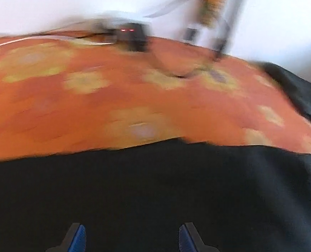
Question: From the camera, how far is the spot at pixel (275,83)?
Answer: 65.1 centimeters

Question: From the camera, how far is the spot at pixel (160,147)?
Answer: 28.4 centimeters

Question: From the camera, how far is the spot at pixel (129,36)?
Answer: 44.4 centimeters

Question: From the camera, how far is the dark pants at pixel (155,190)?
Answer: 23.4 centimeters

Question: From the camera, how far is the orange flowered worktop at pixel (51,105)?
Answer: 29.8 centimeters

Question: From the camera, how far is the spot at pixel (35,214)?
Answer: 17.9 centimeters

